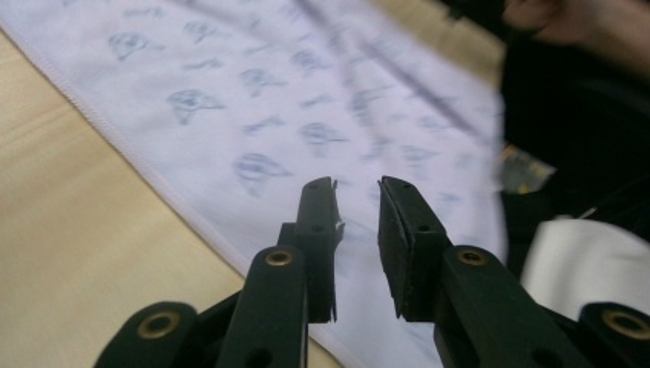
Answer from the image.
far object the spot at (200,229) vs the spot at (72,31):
The spot at (72,31).
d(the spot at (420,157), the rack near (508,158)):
No rack in view.
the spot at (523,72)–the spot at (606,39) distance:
88 millimeters.
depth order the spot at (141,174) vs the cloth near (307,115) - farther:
The cloth near (307,115).
